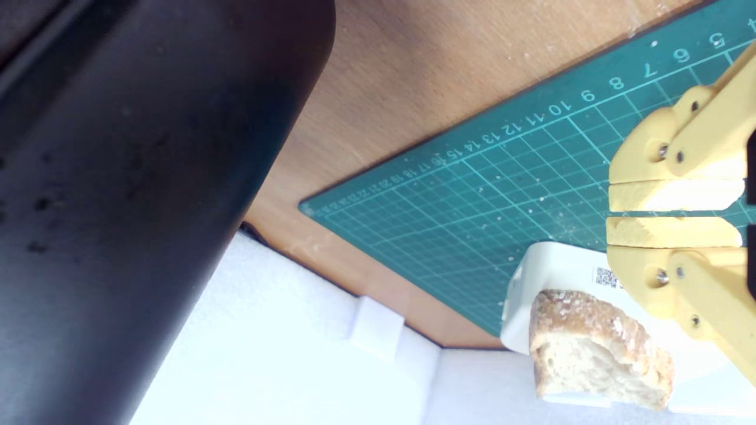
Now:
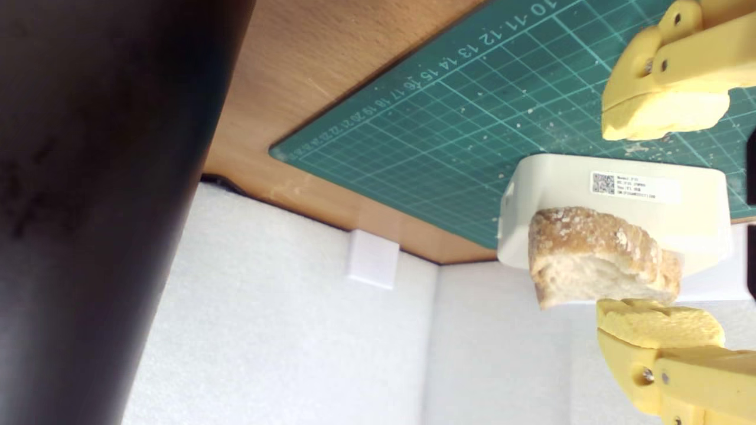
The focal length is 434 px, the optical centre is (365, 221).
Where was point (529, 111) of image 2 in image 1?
[541, 199]
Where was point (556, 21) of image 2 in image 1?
[569, 122]
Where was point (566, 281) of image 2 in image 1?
[563, 366]
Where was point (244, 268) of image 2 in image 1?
[251, 315]
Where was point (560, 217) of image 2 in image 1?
[561, 298]
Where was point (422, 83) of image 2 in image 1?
[447, 160]
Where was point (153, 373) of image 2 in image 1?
[143, 404]
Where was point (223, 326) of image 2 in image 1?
[220, 369]
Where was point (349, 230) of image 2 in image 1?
[358, 295]
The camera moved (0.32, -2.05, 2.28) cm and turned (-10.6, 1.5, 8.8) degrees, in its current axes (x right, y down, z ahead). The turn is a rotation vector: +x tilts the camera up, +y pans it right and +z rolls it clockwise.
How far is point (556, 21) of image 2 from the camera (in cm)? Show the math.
In image 1: (569, 122)
Lens distortion: small
Corrected for the turn = (569, 122) rotated by (10.6, -1.5, -8.8) degrees = (544, 3)
Shift in y = 3 - 21 = -18 px
Pixels from centre = 3 - 221 = -218 px
Depth = (focal length × move down - pixels from centre × move ahead) / shift = (434 × (-2.05) - (-218) × 2.28) / (-18) = (-889.7 - (-497.04)) / (-18) = -392.66 / (-18) = 21.8 cm
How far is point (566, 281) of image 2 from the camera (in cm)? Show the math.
In image 1: (563, 366)
Lens distortion: small
Corrected for the turn = (563, 366) rotated by (10.6, -1.5, -8.8) degrees = (555, 251)
Shift in y = 251 - 281 = -30 px
Pixels from centre = 251 - 221 = 30 px
Depth = (focal length × move down - pixels from centre × move ahead) / shift = (434 × (-2.05) - 30 × 2.28) / (-30) = (-889.7 - 68.4) / (-30) = -958.1 / (-30) = 31.9 cm
